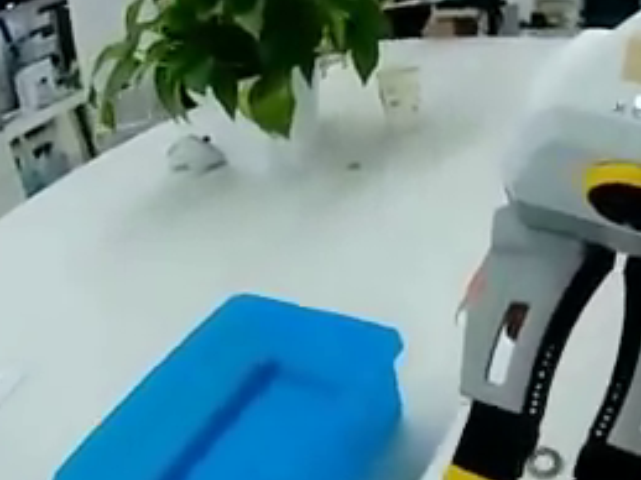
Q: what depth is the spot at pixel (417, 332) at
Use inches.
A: Depth: 13.3 in.
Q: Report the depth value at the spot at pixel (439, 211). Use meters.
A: 0.490 m from the camera.
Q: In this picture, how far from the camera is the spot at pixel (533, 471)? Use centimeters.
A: 21.9 cm or so.
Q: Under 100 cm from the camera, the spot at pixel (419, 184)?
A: Yes
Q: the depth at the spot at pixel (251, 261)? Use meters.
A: It's about 0.482 m away.
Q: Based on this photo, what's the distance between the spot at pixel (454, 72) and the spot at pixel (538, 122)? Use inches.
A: 42.4 in or so.
